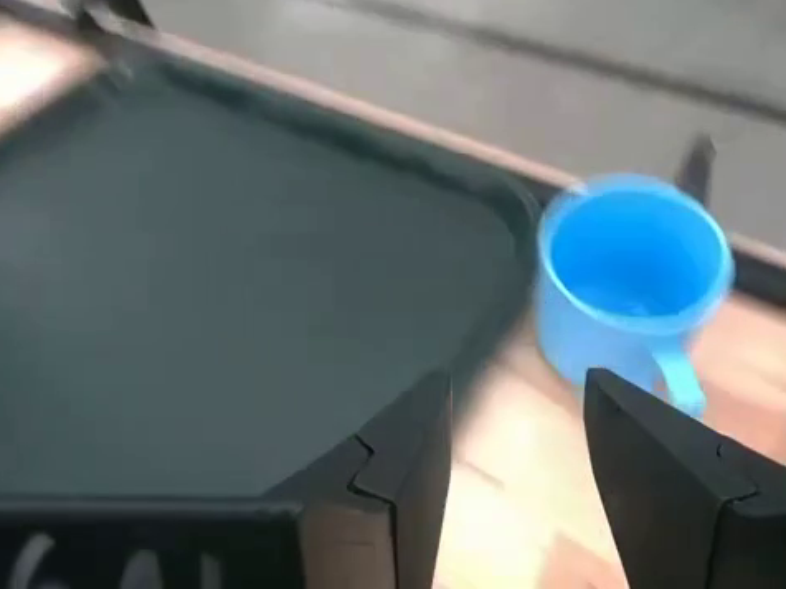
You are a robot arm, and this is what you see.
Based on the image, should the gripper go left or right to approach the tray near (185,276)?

left

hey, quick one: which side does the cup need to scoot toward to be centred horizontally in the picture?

left

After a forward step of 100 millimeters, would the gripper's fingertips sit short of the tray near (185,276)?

yes

